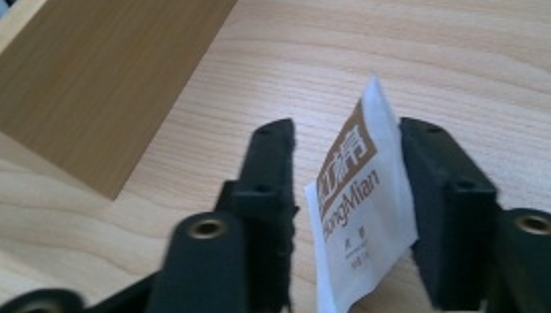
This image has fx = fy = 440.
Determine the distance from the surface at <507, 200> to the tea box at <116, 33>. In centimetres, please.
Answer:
Estimated: 15 cm.
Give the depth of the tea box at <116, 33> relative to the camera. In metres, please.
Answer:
It's about 0.17 m away.
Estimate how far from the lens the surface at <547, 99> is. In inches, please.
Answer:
About 6 in from the camera.
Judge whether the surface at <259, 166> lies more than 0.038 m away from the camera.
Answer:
yes
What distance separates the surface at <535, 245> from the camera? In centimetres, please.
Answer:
Its depth is about 6 cm.
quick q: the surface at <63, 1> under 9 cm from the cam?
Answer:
no
